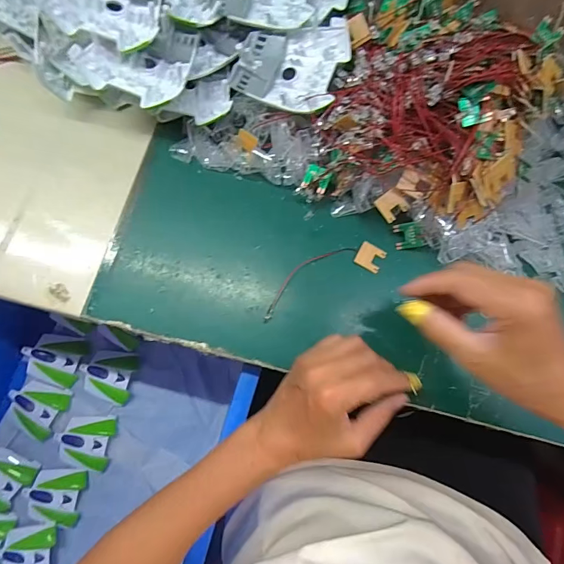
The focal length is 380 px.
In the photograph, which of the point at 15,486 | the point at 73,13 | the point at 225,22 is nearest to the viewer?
the point at 73,13

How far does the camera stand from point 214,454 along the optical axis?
1.063ft

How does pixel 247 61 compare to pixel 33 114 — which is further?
pixel 33 114

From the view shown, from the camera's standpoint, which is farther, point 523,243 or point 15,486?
point 15,486

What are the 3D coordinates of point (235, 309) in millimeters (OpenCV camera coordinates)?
(-46, 28, 380)

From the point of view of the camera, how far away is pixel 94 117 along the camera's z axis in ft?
1.402

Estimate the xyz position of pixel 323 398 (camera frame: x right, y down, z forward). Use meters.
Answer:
(0.031, 0.087, 0.285)

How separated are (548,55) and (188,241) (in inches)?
15.36

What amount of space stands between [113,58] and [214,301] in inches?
10.00

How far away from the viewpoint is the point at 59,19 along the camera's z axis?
1.141ft

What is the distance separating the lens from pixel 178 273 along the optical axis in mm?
388

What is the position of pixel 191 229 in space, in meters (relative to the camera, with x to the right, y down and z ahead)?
(-0.095, -0.055, 0.400)

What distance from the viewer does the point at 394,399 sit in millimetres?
314

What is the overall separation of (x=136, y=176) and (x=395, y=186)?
0.889 feet

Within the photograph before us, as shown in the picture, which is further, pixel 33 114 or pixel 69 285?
pixel 33 114

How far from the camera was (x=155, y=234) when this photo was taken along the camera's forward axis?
0.399m

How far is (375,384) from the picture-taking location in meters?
0.296

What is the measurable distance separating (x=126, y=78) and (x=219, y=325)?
0.253 metres

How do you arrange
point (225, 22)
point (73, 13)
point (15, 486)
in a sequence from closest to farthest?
point (73, 13) → point (225, 22) → point (15, 486)

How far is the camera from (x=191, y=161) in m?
0.414

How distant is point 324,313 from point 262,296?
0.065 metres

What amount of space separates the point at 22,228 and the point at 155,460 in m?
0.503

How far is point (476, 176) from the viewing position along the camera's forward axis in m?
0.325
